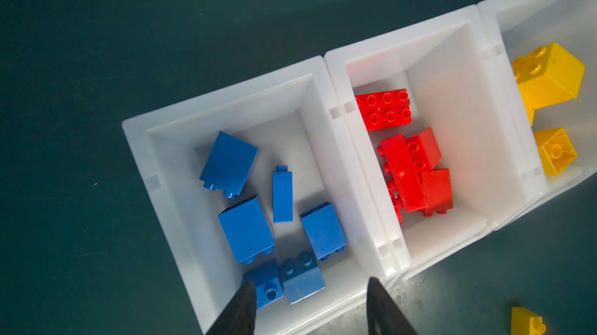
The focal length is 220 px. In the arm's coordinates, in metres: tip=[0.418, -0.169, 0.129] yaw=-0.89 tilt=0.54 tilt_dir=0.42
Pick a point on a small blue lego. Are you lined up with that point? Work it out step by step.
Small blue lego: at (228, 167)
Spot straight below the gripper: (289, 220)
Gap right in the picture: about -0.050 m
Gap up in the picture: about 0.047 m
Picture right, in the arm's axes = (cos(yaw), sin(yaw)) = (cos(-0.89), sin(-0.89)) = (0.629, -0.777)
Picture up, in the arm's axes = (-sin(yaw), cos(yaw)) = (0.777, 0.629)
Move = gap right * picture right + gap up * picture up = -0.050 * (0.629, -0.777) + 0.047 * (0.777, 0.629) = (0.005, 0.068) m
New position = tip + move = (0.418, -0.169) + (0.005, 0.068) = (0.423, -0.101) m
Distance to move = sqrt(0.005^2 + 0.068^2) = 0.068 m
Lined up (within 0.02 m)? 0.068 >= 0.02, so no
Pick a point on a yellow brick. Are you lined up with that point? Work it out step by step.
Yellow brick: at (549, 72)
Spot straight below the gripper: (289, 220)
Gap right in the picture: about 0.213 m
Gap up in the picture: about 0.123 m
Picture right, in the arm's axes = (cos(yaw), sin(yaw)) = (cos(-0.89), sin(-0.89)) = (0.629, -0.777)
Picture up, in the arm's axes = (-sin(yaw), cos(yaw)) = (0.777, 0.629)
Move = gap right * picture right + gap up * picture up = 0.213 * (0.629, -0.777) + 0.123 * (0.777, 0.629) = (0.230, -0.088) m
New position = tip + move = (0.418, -0.169) + (0.230, -0.088) = (0.648, -0.257) m
Distance to move = sqrt(0.230^2 + (-0.088)^2) = 0.246 m
Lined up (within 0.02 m)? 0.246 >= 0.02, so no
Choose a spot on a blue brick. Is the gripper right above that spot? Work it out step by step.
Blue brick: at (243, 220)
Spot straight below the gripper: (289, 220)
Gap right in the picture: about -0.039 m
Gap up in the picture: about 0.008 m
Picture right, in the arm's axes = (cos(yaw), sin(yaw)) = (cos(-0.89), sin(-0.89)) = (0.629, -0.777)
Picture up, in the arm's axes = (-sin(yaw), cos(yaw)) = (0.777, 0.629)
Move = gap right * picture right + gap up * picture up = -0.039 * (0.629, -0.777) + 0.008 * (0.777, 0.629) = (-0.018, 0.035) m
New position = tip + move = (0.418, -0.169) + (-0.018, 0.035) = (0.400, -0.134) m
Distance to move = sqrt((-0.018)^2 + 0.035^2) = 0.039 m
Lined up (within 0.02 m)? 0.039 >= 0.02, so no
